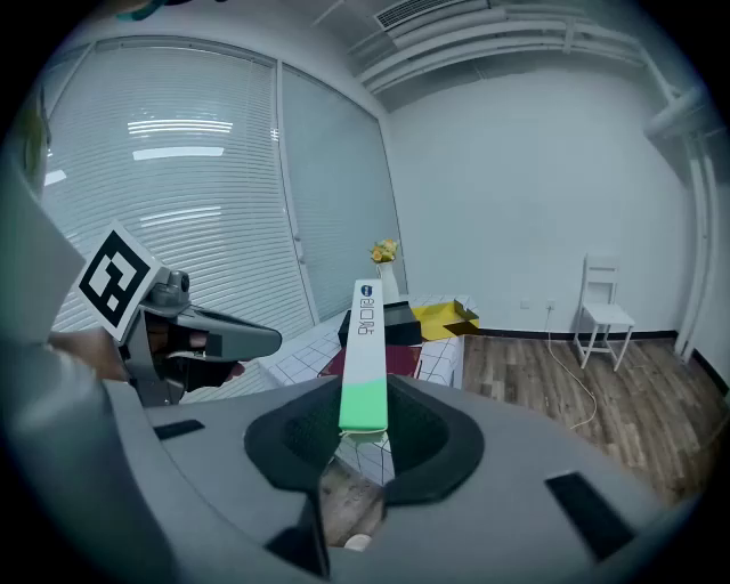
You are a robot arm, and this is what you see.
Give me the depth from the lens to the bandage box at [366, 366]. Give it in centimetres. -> 9.7 centimetres
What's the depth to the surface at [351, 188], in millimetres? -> 1078 millimetres
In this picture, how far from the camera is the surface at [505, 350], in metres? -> 1.330 metres
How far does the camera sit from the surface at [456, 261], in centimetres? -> 147.9 centimetres
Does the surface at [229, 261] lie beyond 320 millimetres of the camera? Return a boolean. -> true
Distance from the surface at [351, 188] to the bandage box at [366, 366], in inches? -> 48.6 inches
